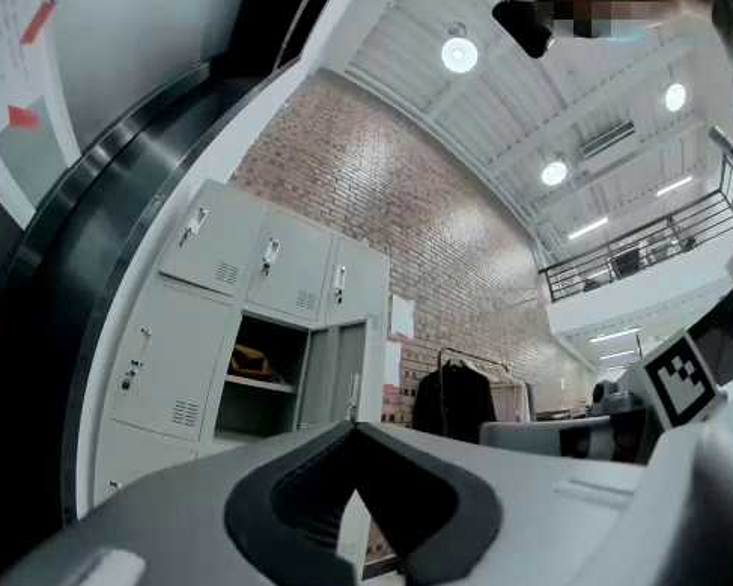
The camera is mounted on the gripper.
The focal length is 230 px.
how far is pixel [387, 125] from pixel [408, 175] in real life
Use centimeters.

I'd say 103.7 cm.

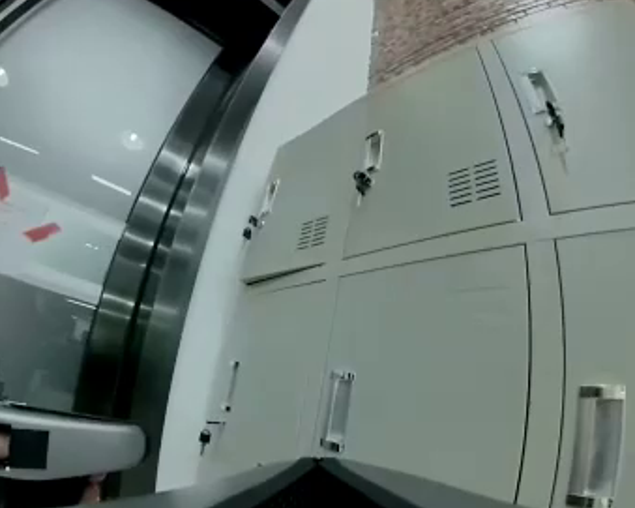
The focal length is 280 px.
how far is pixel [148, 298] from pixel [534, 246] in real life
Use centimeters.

I'd say 70.7 cm.

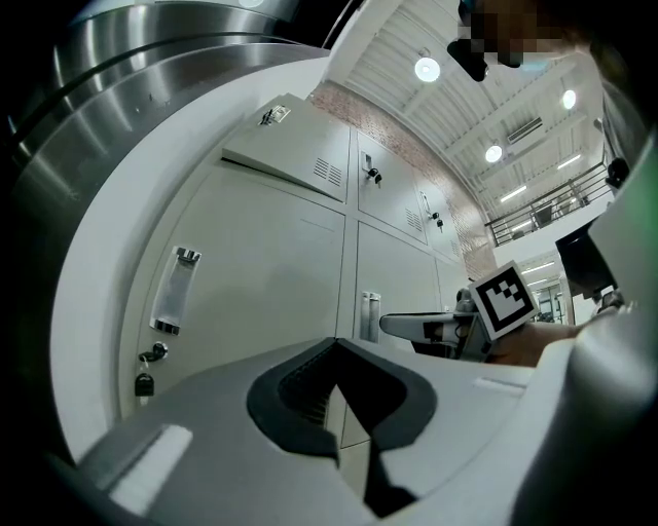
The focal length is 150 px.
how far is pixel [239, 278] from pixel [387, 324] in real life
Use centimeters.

I'd say 21.1 cm.

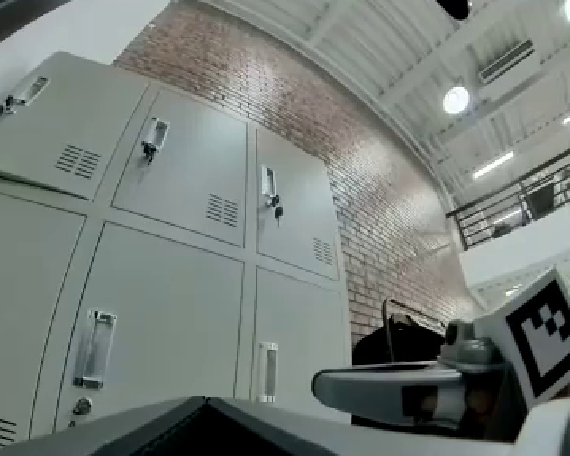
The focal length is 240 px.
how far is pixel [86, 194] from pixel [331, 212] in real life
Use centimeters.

I'd say 64.1 cm.

